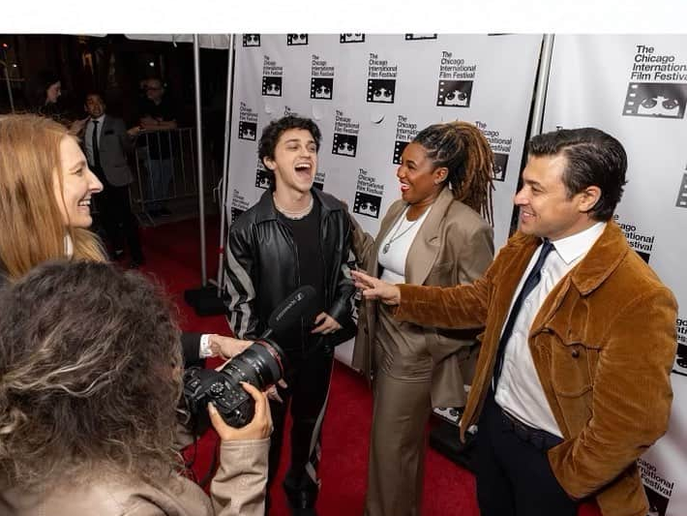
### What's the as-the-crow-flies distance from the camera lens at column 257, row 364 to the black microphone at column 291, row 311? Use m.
0.271 metres

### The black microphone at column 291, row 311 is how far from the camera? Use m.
1.396 metres

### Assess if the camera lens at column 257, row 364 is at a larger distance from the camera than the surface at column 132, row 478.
Yes

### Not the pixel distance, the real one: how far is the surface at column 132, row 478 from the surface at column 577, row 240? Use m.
0.830 metres

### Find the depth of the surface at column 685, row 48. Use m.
1.537 metres

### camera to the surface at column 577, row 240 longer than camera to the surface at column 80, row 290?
Yes

